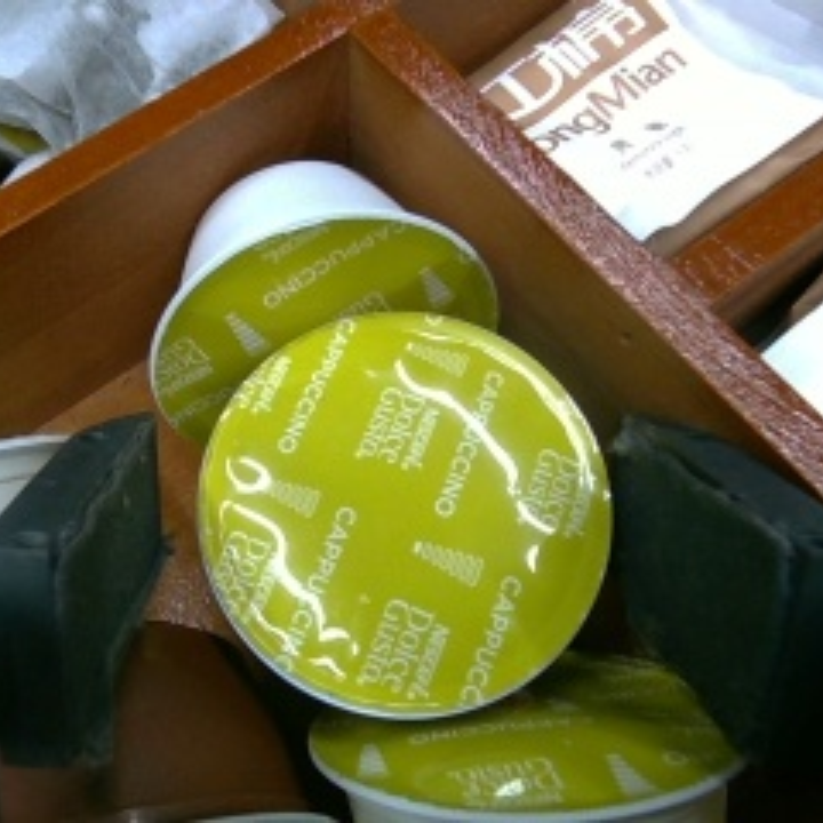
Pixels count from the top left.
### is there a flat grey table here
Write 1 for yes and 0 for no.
0

